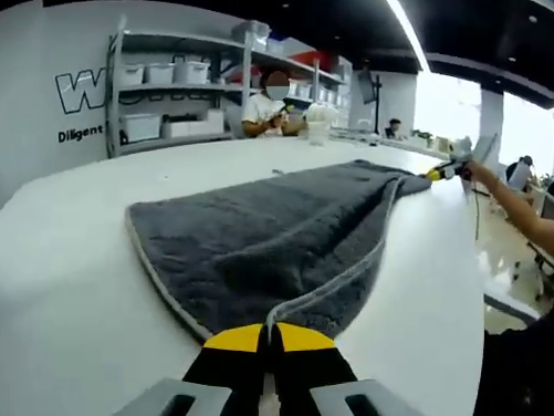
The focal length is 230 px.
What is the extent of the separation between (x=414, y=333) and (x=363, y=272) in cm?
7.1

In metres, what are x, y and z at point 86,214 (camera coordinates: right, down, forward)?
(-0.299, 0.005, 0.281)

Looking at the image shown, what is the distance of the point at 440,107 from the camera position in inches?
168.06

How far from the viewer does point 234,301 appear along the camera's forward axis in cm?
15.0

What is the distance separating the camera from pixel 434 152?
8.966 ft

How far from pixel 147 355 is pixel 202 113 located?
304.6 cm

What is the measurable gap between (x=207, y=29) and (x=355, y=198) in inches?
132.19

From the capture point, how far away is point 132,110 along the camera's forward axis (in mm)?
2115

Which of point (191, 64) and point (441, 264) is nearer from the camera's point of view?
point (441, 264)

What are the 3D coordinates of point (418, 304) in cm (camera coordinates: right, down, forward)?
(11.7, 7.7, 15.5)

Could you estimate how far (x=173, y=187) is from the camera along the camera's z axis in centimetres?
41.0

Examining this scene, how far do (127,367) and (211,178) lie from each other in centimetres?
41.7

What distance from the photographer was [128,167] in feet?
2.030

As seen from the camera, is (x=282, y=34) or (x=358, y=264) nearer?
(x=358, y=264)

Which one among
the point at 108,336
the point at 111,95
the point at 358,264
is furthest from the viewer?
the point at 111,95

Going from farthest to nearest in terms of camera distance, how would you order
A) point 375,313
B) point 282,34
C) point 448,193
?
point 282,34 > point 448,193 > point 375,313

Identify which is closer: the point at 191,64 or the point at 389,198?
the point at 389,198

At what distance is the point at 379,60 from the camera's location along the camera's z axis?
4739mm

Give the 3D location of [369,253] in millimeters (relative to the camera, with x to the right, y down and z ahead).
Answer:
(94, 45, 221)

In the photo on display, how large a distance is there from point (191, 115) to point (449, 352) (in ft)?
10.427

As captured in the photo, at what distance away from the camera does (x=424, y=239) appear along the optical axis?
0.262 meters

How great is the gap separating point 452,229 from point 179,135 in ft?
8.169

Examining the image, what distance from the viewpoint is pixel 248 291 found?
0.534 ft
